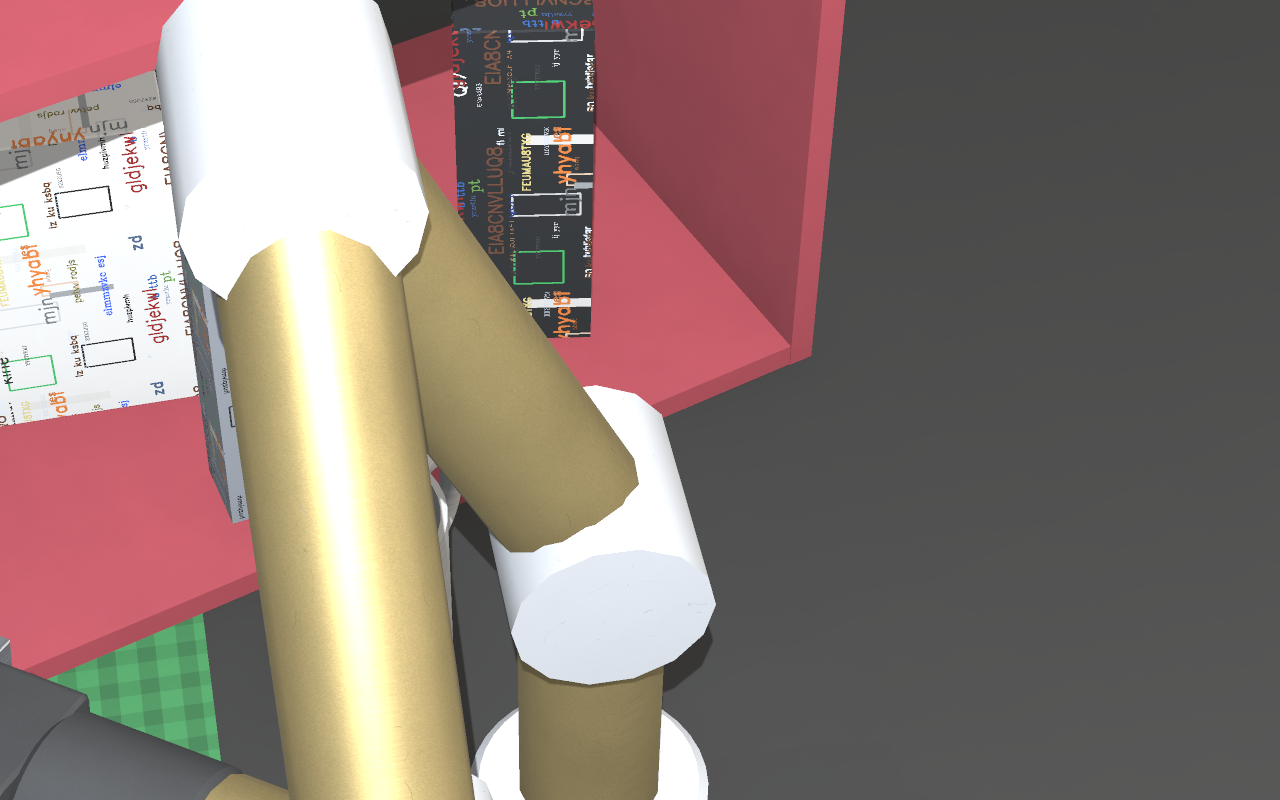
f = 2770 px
Question: In terms of distance to the camera, which is greater: the point at <636, 57> or the point at <311, 148>?
Answer: point at <636, 57>

Question: Please verify whether the lens is less than 2.1 ft from the point at <957, 607>.
Answer: no

Question: What's the camera depth reading for the box at <529, 148>? (Unit: feet)
Answer: 4.1

Question: By how much does the camera's distance to the point at <1085, 51> exceed its distance to the point at <387, 392>? (Unit: feet)
Answer: 2.2

